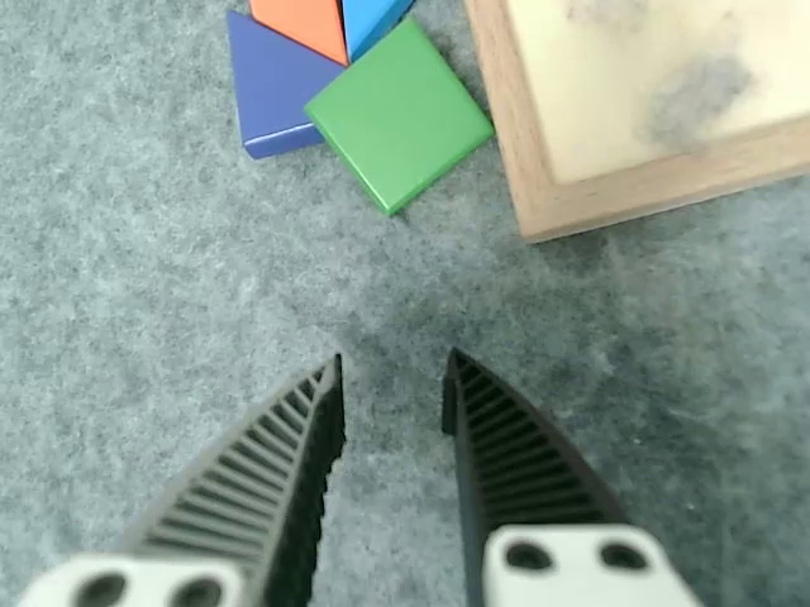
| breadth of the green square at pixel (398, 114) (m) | 0.03 |
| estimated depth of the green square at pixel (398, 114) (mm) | 143 |
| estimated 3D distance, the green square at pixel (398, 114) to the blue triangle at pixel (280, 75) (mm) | 41 |
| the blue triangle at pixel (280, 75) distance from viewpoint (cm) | 16 |
